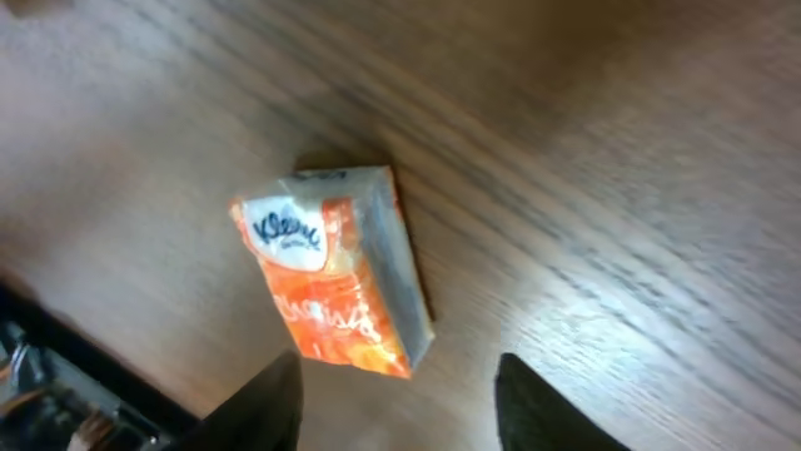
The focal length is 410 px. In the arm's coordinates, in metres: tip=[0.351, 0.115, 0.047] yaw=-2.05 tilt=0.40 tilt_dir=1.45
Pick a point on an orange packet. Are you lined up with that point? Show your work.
Orange packet: pixel (321, 227)
Going straight down, the gripper lands at: (460, 240)
Offset right in the image ~ -0.032 m
Offset up in the image ~ 0.020 m
Image right, in the arm's axes = (cos(yaw), sin(yaw)) = (cos(-2.05), sin(-2.05)) = (-0.461, -0.887)
Image up, in the arm's axes = (-sin(yaw), cos(yaw)) = (0.887, -0.461)
Move = offset right * image right + offset up * image up = -0.032 * (-0.461, -0.887) + 0.020 * (0.887, -0.461) = (0.032, 0.019) m
Target = tip + move = (0.351, 0.115) + (0.032, 0.019) = (0.383, 0.134) m
Length of the move = sqrt(0.032**2 + 0.019**2) = 0.037 m
Lined up (within 0.02 m)? 0.037 >= 0.02, so no
